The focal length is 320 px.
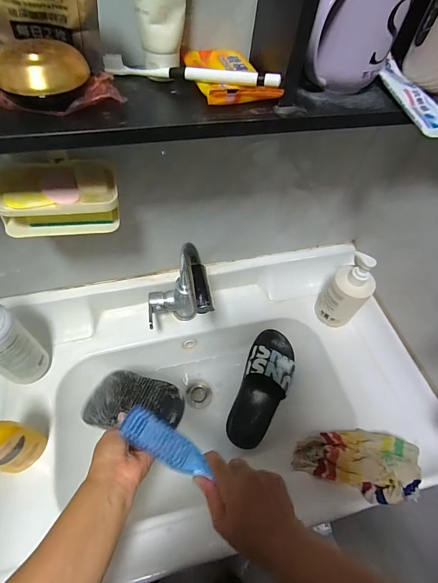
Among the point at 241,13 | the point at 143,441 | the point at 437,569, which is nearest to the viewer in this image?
the point at 241,13

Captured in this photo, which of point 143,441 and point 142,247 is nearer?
point 143,441

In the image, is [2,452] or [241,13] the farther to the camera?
[2,452]

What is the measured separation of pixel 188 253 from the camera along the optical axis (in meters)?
0.444

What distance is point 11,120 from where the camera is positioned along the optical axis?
27.9 centimetres

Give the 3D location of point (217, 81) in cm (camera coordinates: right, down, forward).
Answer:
(-0.2, -20.9, 31.8)

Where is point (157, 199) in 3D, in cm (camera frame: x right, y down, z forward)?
(-10.0, -14.6, 50.8)

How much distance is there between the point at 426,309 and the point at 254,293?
0.330m

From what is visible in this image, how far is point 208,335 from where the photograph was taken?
70.8 cm

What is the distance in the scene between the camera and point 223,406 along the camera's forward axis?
0.709m

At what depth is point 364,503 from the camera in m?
0.500

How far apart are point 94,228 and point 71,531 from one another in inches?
13.41

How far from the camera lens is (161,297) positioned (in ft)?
2.046

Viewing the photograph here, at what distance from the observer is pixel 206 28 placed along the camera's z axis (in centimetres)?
33.9

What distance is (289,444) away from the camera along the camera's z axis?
66.5cm

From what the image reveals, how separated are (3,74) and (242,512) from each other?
46.9cm

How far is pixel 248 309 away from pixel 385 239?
0.313m

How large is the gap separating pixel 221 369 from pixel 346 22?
62.1 cm

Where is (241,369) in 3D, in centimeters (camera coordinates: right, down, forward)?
(4.8, 17.5, 71.5)

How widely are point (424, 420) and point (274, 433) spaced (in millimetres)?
280

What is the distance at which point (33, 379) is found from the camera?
566 millimetres

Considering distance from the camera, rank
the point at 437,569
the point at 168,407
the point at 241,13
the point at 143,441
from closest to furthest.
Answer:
the point at 241,13, the point at 143,441, the point at 168,407, the point at 437,569

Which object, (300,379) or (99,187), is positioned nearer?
(99,187)
